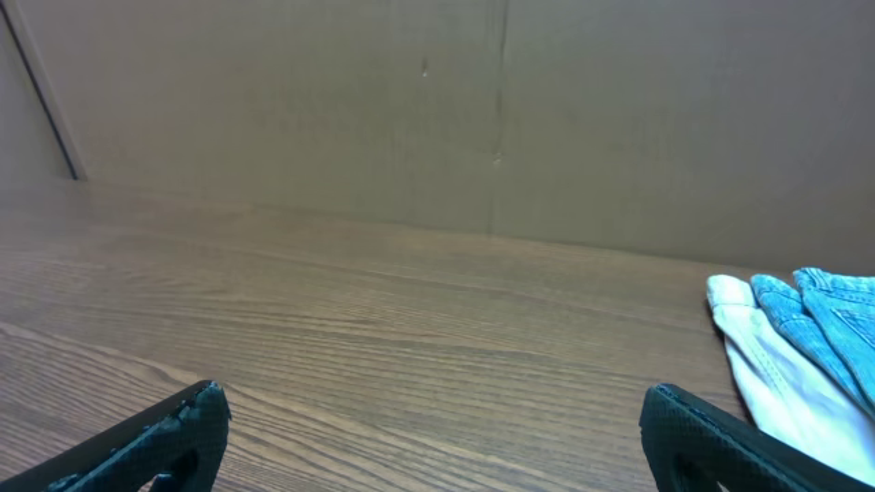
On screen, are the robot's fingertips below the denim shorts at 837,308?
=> Yes.
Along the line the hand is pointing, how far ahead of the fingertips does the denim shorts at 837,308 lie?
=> 235 mm.
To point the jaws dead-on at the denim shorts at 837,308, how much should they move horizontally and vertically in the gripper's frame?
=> The gripper should go 327 mm right and 125 mm down.
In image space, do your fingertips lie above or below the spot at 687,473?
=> The fingertips appear above the spot at 687,473 in the picture.
